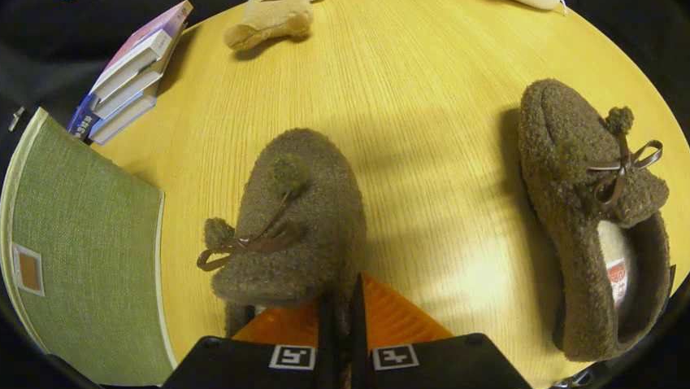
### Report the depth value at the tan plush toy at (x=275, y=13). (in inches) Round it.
10 in.

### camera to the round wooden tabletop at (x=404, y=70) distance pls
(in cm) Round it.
23 cm.

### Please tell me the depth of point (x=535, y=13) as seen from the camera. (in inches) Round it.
9 in.

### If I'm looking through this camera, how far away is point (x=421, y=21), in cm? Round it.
25 cm.

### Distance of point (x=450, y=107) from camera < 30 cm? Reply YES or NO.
YES.

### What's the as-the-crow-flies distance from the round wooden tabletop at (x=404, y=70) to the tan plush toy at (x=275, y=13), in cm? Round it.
19 cm.

